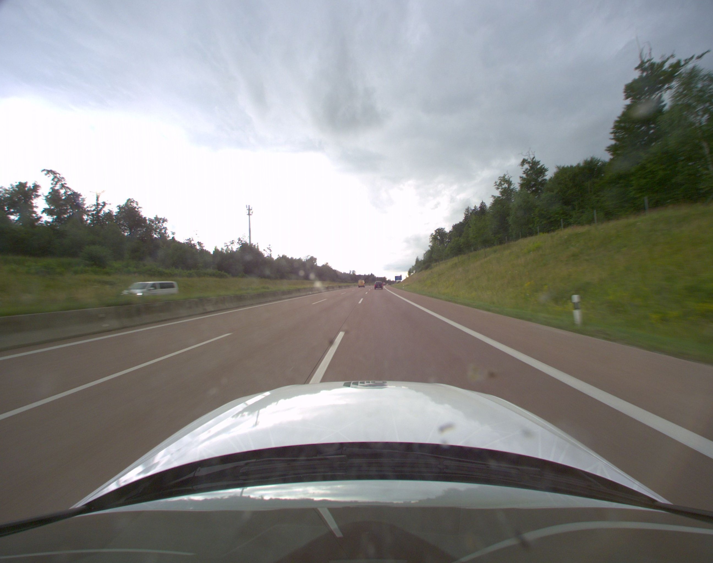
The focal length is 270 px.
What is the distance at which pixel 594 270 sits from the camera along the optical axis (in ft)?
47.8

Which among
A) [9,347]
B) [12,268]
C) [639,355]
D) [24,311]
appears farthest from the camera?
[12,268]

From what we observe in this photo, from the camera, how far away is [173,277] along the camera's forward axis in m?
55.2

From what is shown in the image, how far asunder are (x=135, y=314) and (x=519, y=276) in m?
24.5

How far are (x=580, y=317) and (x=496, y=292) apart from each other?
1081 centimetres

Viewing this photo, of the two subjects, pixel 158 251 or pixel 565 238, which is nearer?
pixel 565 238

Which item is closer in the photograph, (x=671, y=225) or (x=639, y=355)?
(x=639, y=355)

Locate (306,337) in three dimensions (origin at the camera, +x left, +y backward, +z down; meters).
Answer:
(1.53, -7.44, 1.59)

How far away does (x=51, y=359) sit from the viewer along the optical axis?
18.7ft

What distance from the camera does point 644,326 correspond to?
798 cm

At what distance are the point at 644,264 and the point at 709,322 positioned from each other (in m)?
5.77

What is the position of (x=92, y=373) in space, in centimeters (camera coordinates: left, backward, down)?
(471, -467, 161)

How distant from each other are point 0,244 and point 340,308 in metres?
61.6

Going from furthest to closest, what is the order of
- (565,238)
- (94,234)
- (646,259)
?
(94,234)
(565,238)
(646,259)

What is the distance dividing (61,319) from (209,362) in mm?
6469

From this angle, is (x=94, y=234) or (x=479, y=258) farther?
(x=94, y=234)

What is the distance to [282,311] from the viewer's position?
15.0 metres

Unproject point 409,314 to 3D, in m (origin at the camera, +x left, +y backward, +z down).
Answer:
(-2.26, -12.52, 1.59)

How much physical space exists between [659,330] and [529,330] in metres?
3.33

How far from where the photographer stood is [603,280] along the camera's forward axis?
1277 centimetres

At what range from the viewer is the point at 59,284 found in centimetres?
3081

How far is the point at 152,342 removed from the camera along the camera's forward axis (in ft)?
23.6

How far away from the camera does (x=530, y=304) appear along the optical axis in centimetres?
1450
